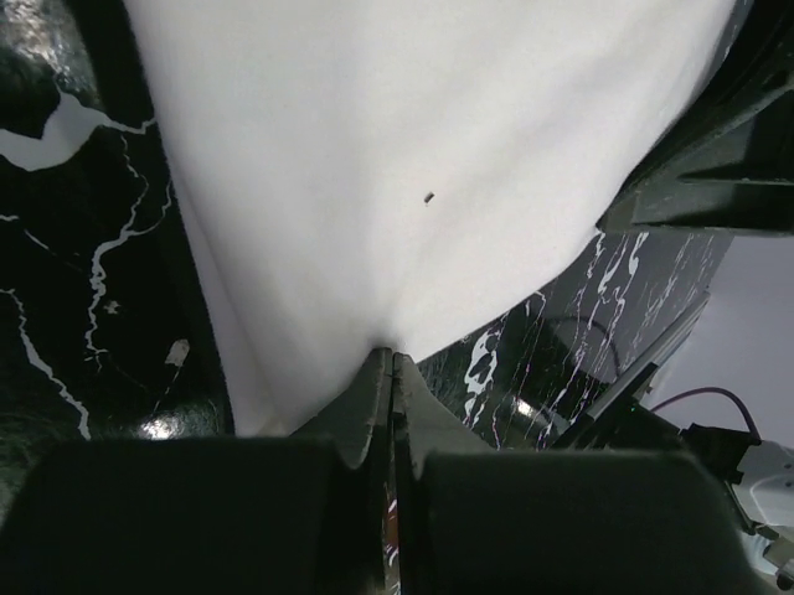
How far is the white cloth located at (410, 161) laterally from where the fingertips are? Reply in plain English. Laterally, the white cloth located at (410, 161) lies away from the gripper tips by 0.5 centimetres to the right.
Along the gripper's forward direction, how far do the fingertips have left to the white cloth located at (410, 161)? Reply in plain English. The approach depth from the fingertips to the white cloth located at (410, 161) is about 2.2 centimetres.
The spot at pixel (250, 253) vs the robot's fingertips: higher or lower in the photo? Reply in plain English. The spot at pixel (250, 253) is higher in the photo.
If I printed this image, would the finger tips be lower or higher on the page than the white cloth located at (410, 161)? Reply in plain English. In the image, the finger tips appear lower than the white cloth located at (410, 161).
